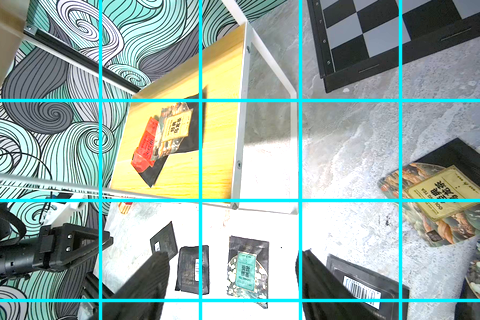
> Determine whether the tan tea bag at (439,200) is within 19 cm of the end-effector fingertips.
No
